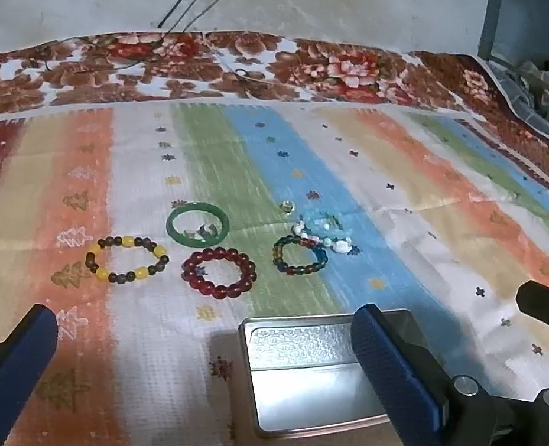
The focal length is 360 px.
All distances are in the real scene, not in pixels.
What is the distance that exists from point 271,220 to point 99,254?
216mm

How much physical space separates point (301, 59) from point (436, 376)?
1.077 meters

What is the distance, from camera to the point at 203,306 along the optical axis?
33.4 cm

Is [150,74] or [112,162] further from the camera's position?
[150,74]

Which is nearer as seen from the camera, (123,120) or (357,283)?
(357,283)

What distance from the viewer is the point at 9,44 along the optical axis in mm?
840

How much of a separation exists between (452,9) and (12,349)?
167.8 cm

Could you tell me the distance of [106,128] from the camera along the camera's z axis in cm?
59.2

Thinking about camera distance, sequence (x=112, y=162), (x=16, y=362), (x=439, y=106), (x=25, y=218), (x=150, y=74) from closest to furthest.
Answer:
(x=16, y=362) → (x=25, y=218) → (x=112, y=162) → (x=150, y=74) → (x=439, y=106)

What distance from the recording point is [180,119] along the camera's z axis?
0.663 m

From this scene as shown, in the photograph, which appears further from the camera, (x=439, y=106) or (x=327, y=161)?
(x=439, y=106)

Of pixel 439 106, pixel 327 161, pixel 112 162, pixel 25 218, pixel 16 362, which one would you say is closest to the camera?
pixel 16 362

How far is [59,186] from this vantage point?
1.442ft

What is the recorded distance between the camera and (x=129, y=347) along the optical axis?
27.6 centimetres

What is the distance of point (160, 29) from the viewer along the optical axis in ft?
3.256

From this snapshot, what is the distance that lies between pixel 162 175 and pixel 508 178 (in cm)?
75.9

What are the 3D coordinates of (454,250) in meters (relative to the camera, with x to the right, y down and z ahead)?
(0.260, 0.040, 0.475)

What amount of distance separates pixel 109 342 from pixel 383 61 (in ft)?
3.750

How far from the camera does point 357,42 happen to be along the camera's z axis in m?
1.201

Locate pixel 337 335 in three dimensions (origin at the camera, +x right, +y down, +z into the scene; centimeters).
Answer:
(5.3, 9.0, 28.0)

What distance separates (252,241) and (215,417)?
220 mm

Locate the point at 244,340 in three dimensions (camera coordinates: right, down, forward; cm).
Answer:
(-1.8, 7.9, 23.4)

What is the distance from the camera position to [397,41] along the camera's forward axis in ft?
4.035
